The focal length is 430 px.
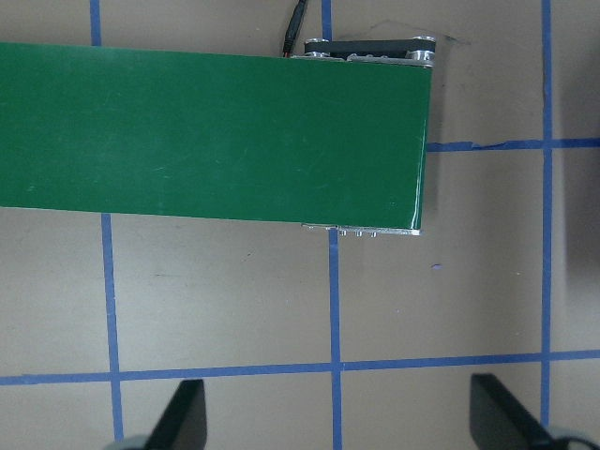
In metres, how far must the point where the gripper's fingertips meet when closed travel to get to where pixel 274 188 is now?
0.265

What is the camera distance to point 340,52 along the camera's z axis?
418 millimetres

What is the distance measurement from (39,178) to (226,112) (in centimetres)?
18.1

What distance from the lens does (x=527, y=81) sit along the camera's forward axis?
48.3cm

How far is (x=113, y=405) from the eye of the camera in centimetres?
49.2

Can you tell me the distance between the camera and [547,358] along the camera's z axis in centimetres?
50.9

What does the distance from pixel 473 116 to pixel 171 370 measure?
0.445 meters

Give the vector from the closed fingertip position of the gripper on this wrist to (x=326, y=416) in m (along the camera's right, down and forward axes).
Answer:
(0.014, 0.166, 0.343)

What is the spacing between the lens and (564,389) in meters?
0.512

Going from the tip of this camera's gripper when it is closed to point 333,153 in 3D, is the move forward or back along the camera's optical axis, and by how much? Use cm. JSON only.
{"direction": "forward", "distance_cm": 24.6}

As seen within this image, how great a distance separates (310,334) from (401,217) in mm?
179

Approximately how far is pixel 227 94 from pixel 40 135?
0.572ft

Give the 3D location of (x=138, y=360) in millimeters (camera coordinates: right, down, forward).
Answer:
(-189, 156, 489)

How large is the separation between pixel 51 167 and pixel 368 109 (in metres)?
0.298

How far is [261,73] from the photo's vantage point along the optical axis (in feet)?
1.307

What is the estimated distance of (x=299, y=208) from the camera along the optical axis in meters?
0.406

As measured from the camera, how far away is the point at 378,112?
40.6 cm

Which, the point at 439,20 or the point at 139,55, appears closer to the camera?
the point at 139,55

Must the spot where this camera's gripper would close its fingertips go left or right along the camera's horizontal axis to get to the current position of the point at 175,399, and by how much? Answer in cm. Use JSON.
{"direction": "left", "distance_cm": 5.0}

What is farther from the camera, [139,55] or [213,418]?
[213,418]

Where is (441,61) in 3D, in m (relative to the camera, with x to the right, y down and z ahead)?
(0.149, -0.177, 0.478)

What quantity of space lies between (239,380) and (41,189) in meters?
0.286

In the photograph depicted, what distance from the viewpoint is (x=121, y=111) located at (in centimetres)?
39.6

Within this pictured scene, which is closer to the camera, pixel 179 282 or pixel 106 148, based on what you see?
pixel 106 148

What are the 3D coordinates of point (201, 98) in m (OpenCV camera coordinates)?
(-0.096, -0.113, 0.398)
